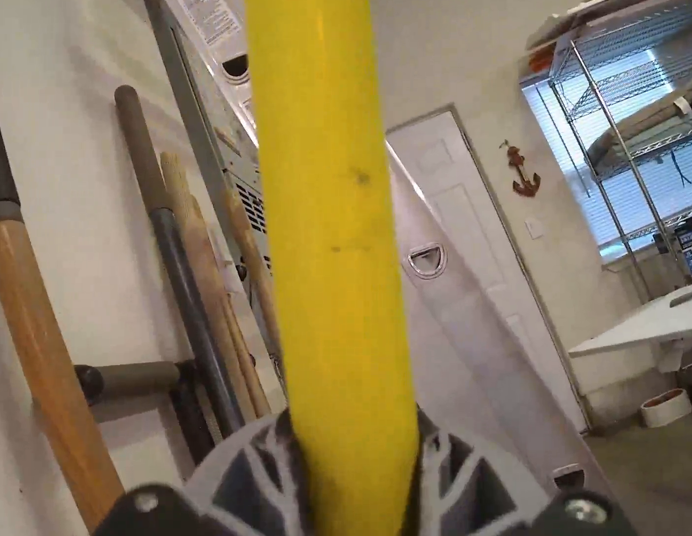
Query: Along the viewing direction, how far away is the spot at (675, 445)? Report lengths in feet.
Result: Around 6.8 feet.
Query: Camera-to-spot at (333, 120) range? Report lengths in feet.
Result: Around 0.3 feet.
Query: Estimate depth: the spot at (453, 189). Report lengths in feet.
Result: Around 9.6 feet.
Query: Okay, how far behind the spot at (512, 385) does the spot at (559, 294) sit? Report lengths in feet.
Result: Around 7.5 feet.
